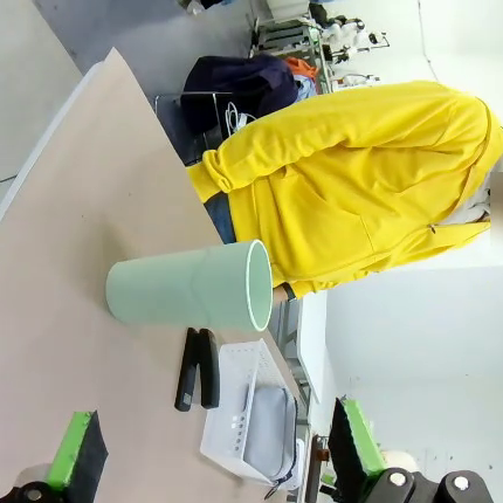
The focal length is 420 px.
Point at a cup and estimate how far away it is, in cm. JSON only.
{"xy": [191, 284], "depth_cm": 38.9}
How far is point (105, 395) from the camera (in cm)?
43.6
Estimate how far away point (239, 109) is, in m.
2.250
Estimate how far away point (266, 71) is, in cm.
203.7
